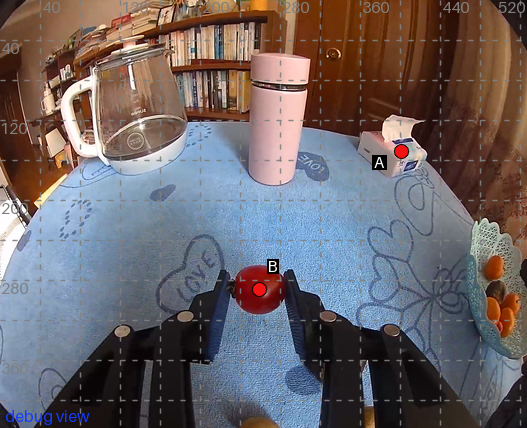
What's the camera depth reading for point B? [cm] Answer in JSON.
{"answer_cm": 10.8}
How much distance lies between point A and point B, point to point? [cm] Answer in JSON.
{"answer_cm": 34.3}
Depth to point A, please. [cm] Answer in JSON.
{"answer_cm": 30.2}
